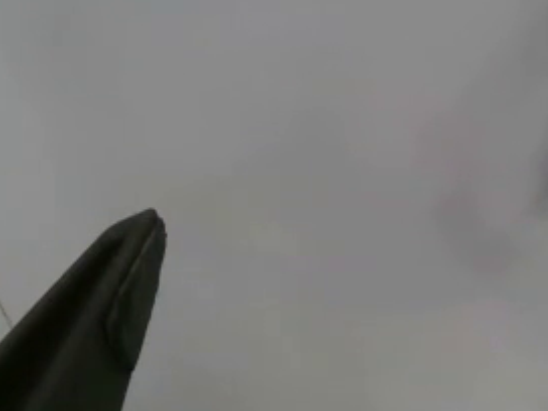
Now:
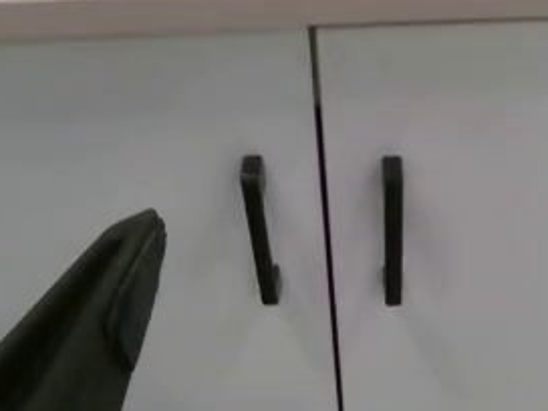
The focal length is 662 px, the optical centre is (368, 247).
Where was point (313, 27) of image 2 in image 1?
out of view
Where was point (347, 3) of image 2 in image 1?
out of view
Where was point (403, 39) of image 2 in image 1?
out of view
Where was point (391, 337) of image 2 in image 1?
out of view
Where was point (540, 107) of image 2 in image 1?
out of view
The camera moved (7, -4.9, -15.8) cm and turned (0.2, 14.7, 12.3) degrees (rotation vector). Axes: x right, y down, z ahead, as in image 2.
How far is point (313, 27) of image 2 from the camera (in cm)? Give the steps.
Same point in image 1: out of view, so can't triangulate
Depth by eye ≈ 32.2 cm
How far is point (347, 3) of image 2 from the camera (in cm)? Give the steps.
Same point in image 1: out of view, so can't triangulate
Depth by eye ≈ 30.7 cm
